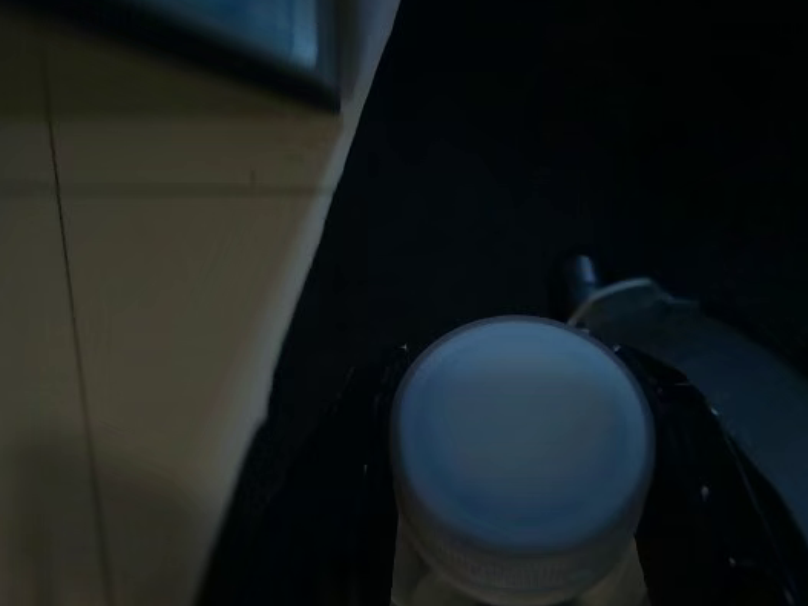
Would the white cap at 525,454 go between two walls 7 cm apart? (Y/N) Y
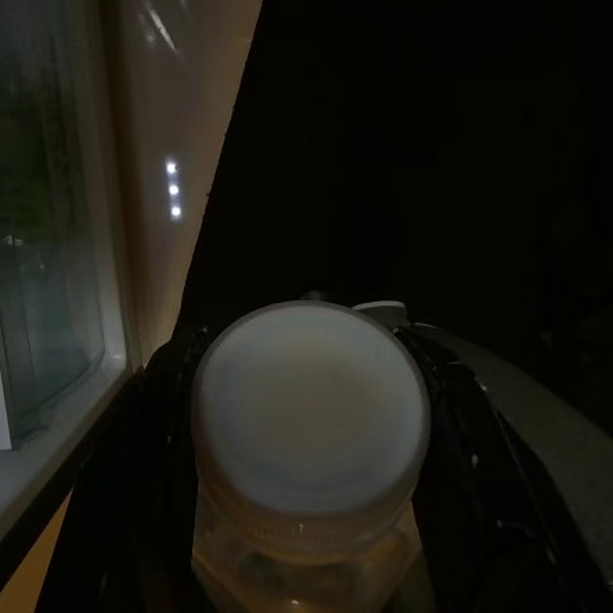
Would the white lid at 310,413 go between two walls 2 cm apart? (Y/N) N
